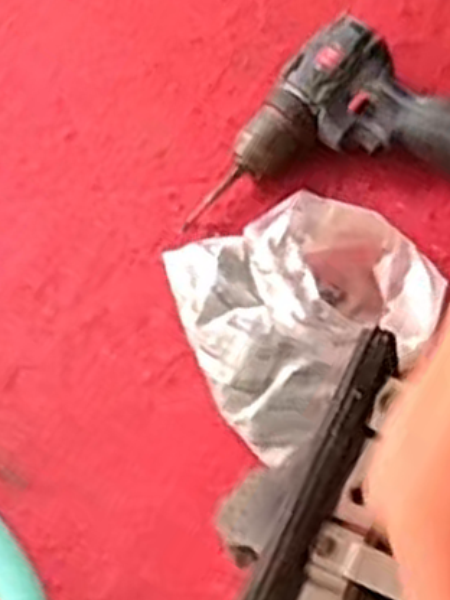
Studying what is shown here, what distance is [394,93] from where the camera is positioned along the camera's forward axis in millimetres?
780

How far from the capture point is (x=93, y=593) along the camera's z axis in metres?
0.682

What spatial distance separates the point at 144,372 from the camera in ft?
2.469

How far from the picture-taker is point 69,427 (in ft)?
2.420

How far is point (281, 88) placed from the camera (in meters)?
0.787

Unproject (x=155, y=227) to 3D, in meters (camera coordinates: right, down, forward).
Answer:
(-0.050, -0.053, 0.803)

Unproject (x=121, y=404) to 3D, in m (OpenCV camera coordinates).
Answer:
(-0.068, 0.069, 0.744)

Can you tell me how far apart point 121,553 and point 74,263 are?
0.217 m

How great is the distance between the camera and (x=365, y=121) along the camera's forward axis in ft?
2.562

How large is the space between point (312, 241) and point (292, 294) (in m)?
0.084

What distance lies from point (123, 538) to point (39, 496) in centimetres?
6.2

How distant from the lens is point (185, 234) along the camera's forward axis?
79.2cm

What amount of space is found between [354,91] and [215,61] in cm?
14.2

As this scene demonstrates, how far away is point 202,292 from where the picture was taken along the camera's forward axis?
2.408 ft

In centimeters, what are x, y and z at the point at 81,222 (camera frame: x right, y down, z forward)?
(-10.4, -5.7, 81.4)

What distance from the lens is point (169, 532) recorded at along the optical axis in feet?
2.307
